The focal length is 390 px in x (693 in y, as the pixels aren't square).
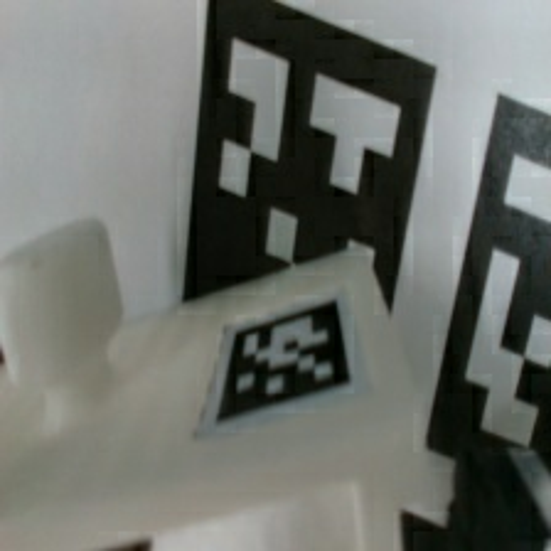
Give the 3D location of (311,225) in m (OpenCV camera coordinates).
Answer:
(0.007, -0.006, 0.088)

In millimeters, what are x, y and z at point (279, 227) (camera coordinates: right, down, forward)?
(0, -6, 89)

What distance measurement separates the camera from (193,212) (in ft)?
0.292

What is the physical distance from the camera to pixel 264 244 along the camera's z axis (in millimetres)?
89

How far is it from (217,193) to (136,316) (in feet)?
0.088

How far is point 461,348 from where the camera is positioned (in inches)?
3.59

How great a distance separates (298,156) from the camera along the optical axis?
0.086 metres

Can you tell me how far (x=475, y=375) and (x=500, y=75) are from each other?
38 mm

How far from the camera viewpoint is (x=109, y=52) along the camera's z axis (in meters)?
0.084

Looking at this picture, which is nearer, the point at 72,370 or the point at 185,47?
the point at 72,370

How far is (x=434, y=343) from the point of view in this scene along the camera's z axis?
9.1cm

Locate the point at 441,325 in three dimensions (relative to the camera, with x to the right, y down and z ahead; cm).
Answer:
(3.8, 0.7, 9.1)

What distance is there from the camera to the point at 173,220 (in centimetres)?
9.0

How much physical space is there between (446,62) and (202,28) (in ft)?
0.168

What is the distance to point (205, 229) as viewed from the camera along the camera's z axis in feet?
0.294

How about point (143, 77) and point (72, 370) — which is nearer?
point (72, 370)

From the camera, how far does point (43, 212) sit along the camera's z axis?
0.091 metres

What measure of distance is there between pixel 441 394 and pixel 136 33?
0.083 m

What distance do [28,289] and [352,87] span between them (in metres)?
0.063
